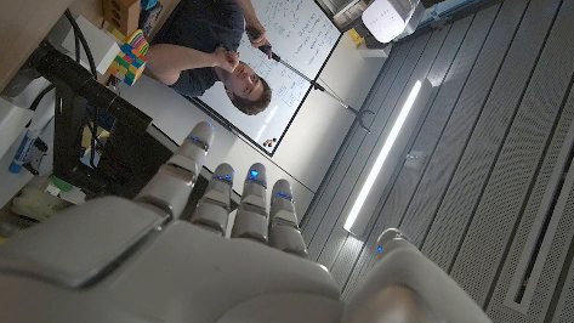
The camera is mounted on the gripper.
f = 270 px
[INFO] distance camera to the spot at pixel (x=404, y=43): 2.78 metres.
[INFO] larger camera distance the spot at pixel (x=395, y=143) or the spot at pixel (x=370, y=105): The spot at pixel (x=370, y=105).
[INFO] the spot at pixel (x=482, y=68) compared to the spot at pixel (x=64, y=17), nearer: The spot at pixel (x=64, y=17).
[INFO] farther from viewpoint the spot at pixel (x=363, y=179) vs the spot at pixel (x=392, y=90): The spot at pixel (x=392, y=90).
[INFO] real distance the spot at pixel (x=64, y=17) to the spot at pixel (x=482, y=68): 2.19 metres.
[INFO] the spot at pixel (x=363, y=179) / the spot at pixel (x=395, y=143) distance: 0.38 metres.
